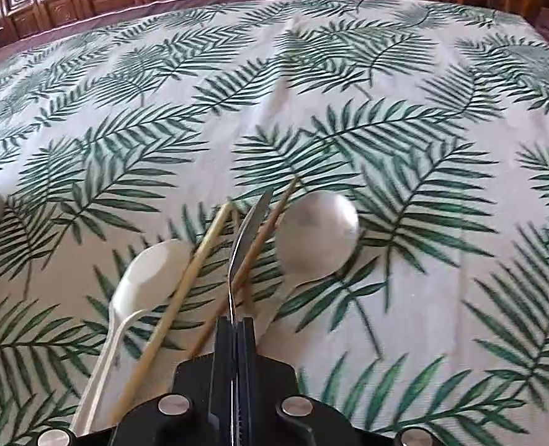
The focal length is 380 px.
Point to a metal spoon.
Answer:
(245,239)

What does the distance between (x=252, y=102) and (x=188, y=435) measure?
0.903 feet

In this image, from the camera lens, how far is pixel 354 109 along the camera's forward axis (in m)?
0.282

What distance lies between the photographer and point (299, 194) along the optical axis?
8.97 inches

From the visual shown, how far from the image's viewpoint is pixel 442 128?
0.257 metres

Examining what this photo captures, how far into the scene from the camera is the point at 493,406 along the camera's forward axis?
132 mm

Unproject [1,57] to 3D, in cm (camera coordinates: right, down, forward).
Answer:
(-102.5, -65.8, 109.1)

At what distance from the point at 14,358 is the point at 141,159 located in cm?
16.5

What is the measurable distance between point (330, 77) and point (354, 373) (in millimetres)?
256

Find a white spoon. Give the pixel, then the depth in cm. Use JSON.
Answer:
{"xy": [149, 276], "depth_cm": 18.5}

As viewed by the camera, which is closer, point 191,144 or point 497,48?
point 191,144

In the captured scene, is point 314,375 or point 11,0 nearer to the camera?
point 314,375

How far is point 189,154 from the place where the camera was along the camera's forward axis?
26.6 centimetres

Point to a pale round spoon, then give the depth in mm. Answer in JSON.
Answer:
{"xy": [320, 233], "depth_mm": 192}

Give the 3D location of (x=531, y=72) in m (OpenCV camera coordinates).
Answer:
(0.276, -0.159, 0.314)

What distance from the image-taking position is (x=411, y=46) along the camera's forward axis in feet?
1.174

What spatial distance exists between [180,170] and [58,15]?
1.422 metres

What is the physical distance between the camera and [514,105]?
27.2 cm

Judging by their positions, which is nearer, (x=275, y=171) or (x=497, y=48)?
(x=275, y=171)

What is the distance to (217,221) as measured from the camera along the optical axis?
0.214 m
